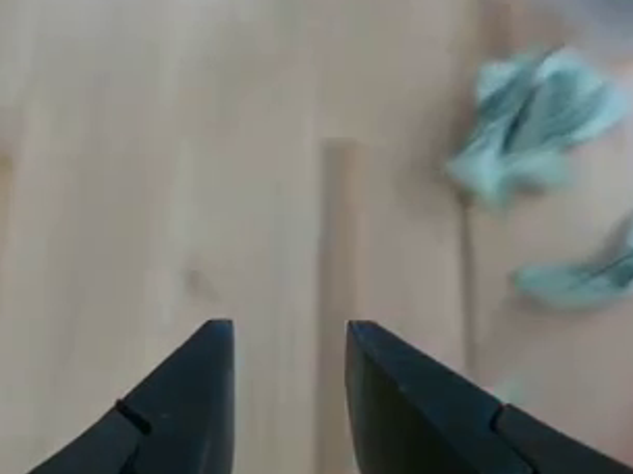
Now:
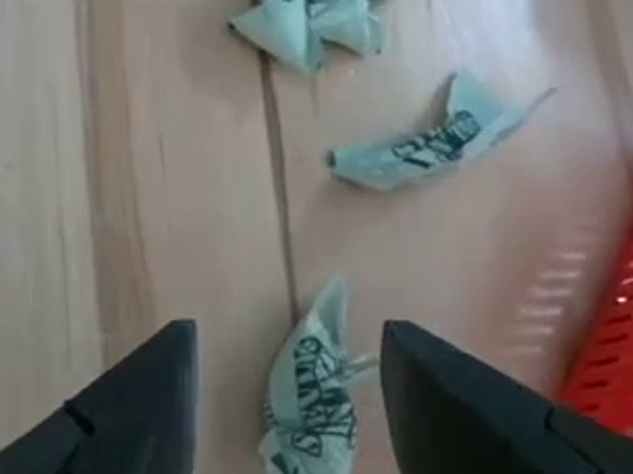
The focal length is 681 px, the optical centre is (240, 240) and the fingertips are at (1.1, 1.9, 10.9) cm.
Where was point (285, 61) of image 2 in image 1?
[480, 199]
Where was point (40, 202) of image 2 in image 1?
[281, 295]
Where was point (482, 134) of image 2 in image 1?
out of view
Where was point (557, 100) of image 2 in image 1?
out of view
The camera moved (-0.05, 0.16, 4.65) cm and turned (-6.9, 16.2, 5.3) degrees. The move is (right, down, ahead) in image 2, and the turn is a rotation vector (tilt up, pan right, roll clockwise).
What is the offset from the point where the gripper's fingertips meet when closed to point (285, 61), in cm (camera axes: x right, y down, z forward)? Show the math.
Match in image 1: (480, 199)
Lens distortion: small
Corrected for the turn = (480, 199) rotated by (6.9, -16.2, -5.3) degrees = (272, 107)
Parallax in y = 107 - 61 = 46 px
Pixels from centre = 107 - 240 = -133 px
Depth = (focal length * move down - pixels from centre * move ahead) / parallax = (681 * 0.16 - (-133) * 4.65) / 46 = (108.96 - (-618.45)) / 46 = 727.41 / 46 = 15.8 cm
Right of the camera = (x - centre x) * depth / focal length = (285 - 240) * 15.8 / 681 = 1.0 cm
Down from the camera = (y - centre y) * depth / focal length = (61 - 240) * 15.8 / 681 = -4.2 cm
From the fingertips = (right, down, depth) - fingertips = (1.0, -4.2, 15.8) - (1.1, 1.9, 10.9) = (-0.1, -6.1, 4.9) cm
Between the fingers? no
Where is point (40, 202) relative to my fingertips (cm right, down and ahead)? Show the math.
Match in image 1: (281, 295)
Lens distortion: small
Corrected for the turn = (281, 295) rotated by (6.9, -16.2, -5.3) degrees = (87, 218)
Parallax in x = 87 - 40 = 47 px
Pixels from centre = 87 - 240 = -153 px
Depth = (focal length * move right - pixels from centre * move ahead) / parallax = (681 * (-0.05) - (-153) * 4.65) / 47 = (-34.05 - (-711.45)) / 47 = 677.4 / 47 = 14.4 cm
Right of the camera = (x - centre x) * depth / focal length = (40 - 240) * 14.4 / 681 = -4.2 cm
Down from the camera = (y - centre y) * depth / focal length = (202 - 240) * 14.4 / 681 = -0.8 cm
From the fingertips = (right, down, depth) - fingertips = (-4.2, -0.8, 14.4) - (1.1, 1.9, 10.9) = (-5.3, -2.7, 3.5) cm
Between the fingers? no
